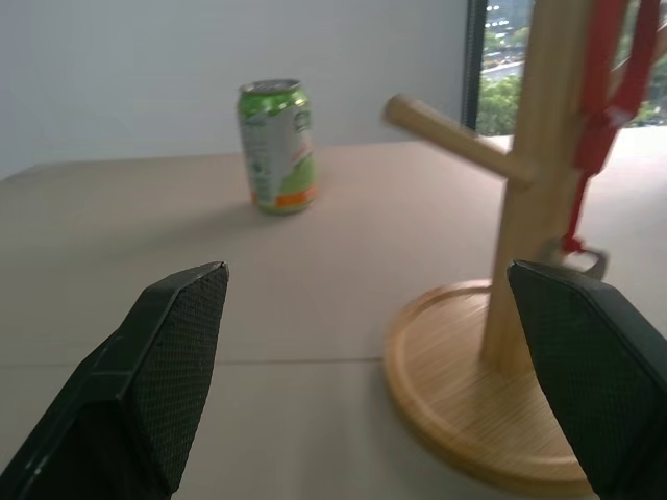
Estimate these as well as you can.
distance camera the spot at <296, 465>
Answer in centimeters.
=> Roughly 16.7 cm.
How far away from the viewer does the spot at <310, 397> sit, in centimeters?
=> Roughly 20.0 cm.
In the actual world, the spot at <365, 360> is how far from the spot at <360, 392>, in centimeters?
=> Roughly 2.1 cm.
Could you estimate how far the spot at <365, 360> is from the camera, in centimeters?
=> Roughly 22.1 cm.
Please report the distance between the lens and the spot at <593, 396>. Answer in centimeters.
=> Roughly 7.0 cm.
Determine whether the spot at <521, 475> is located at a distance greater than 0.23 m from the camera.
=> Nope.
